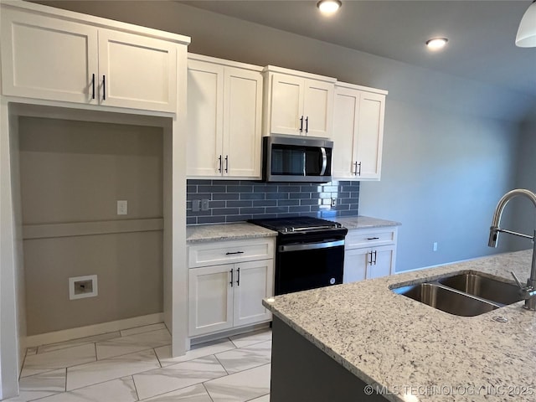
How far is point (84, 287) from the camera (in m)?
2.71
